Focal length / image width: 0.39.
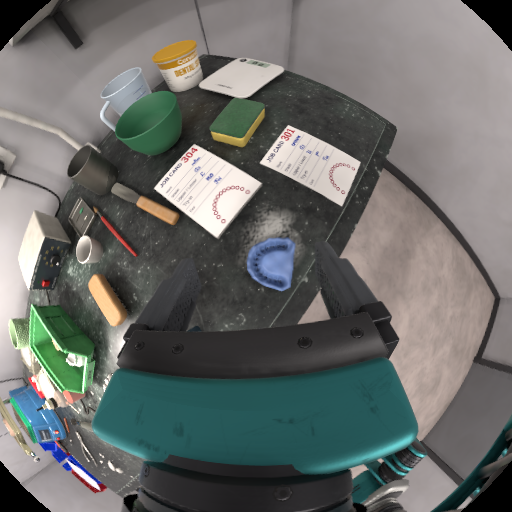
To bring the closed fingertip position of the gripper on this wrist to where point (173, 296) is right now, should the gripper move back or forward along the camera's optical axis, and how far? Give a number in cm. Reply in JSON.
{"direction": "back", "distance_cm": 4.5}

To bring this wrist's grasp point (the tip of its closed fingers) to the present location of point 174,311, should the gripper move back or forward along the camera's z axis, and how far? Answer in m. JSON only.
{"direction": "back", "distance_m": 0.045}

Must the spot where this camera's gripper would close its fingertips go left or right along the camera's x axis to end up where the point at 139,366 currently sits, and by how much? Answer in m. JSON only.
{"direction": "left", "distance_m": 0.040}

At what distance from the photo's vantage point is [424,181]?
90.4cm

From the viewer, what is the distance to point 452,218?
91.1 cm

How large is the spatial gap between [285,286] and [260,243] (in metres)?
0.07

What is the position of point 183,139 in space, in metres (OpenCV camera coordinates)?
(-0.137, -0.220, 0.311)

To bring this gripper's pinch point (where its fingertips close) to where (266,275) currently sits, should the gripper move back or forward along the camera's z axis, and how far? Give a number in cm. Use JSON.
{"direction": "forward", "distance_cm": 11.3}

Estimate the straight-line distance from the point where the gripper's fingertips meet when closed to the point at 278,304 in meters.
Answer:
0.13

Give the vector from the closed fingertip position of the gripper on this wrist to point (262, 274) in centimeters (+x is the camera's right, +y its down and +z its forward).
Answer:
(1.0, 1.7, 11.4)

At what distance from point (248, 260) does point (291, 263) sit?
0.06 meters

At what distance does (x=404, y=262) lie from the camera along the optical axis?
1.00m

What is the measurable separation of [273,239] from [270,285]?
62 millimetres

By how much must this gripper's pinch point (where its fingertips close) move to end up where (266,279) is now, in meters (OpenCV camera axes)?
(0.015, 0.024, 0.110)

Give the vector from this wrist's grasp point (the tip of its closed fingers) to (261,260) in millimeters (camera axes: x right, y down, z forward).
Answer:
(8, -2, 108)

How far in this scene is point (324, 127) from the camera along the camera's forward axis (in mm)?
303

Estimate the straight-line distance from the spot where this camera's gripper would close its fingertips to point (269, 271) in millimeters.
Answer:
107

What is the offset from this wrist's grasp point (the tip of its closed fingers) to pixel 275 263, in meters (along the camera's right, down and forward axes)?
(0.027, 0.002, 0.105)

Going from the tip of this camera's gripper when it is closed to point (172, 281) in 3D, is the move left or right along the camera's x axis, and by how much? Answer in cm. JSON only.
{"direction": "left", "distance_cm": 5.3}

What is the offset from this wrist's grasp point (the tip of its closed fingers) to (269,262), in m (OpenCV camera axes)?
(0.019, 0.001, 0.106)
